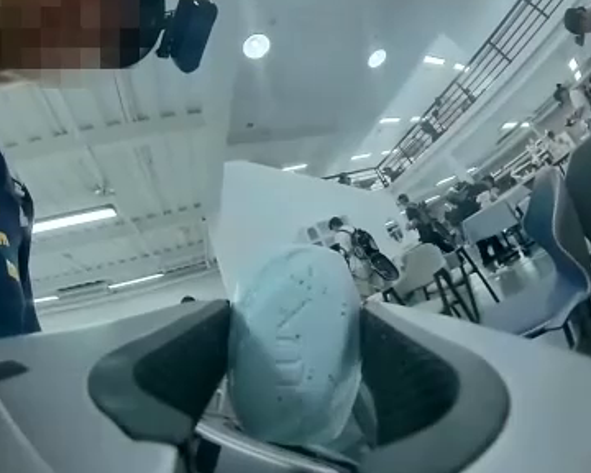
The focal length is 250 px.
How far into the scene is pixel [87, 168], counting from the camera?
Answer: 1914mm
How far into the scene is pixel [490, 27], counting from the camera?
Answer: 2893mm
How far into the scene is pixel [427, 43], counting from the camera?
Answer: 3875mm
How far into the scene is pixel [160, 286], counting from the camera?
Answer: 4673mm
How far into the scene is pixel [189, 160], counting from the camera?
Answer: 2486mm
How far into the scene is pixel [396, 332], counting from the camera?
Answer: 76mm
